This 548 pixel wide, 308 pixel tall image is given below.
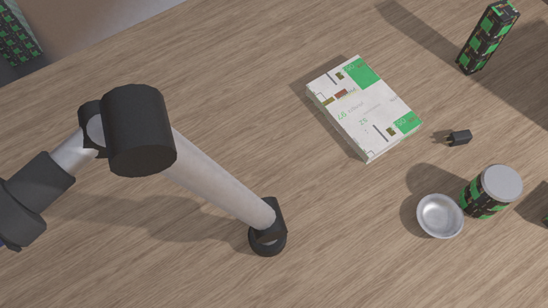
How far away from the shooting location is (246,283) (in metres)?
0.796

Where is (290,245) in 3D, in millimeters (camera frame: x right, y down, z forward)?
(32, 175, 826)

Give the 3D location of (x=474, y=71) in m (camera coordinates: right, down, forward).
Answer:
(0.457, -0.189, 0.987)

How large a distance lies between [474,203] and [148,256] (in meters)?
0.619

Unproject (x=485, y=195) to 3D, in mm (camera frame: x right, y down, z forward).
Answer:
(375, 74, 765)

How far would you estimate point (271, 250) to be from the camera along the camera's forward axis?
78.7cm

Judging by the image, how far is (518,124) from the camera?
0.940 metres

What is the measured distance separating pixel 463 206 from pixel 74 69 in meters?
0.899

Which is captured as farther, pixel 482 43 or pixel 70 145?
pixel 482 43

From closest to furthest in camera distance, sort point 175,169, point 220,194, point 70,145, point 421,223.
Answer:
1. point 175,169
2. point 220,194
3. point 70,145
4. point 421,223

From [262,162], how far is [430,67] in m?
0.457

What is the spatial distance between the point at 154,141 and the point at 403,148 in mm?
680

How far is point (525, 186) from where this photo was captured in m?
0.878

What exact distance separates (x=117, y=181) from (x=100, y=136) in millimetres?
474

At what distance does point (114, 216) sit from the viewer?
0.852m

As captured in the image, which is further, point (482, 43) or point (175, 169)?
point (482, 43)

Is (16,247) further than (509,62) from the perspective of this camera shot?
No

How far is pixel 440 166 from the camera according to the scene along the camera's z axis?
2.942 feet

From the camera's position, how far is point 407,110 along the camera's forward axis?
919 mm

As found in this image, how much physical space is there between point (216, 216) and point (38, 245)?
342 mm

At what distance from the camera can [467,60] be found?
3.180 ft

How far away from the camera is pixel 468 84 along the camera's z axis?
3.231 feet

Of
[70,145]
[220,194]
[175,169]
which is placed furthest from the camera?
[70,145]
